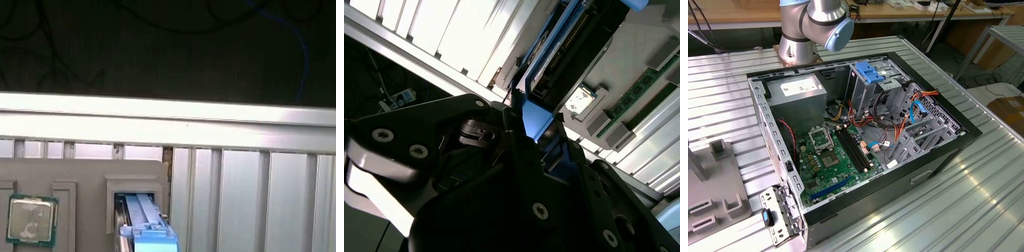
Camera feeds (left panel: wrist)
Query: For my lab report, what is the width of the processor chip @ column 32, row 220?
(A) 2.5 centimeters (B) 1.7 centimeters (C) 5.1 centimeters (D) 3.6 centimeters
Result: D
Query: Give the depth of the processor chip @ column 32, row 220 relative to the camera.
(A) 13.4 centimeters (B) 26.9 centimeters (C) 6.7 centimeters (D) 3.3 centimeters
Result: B
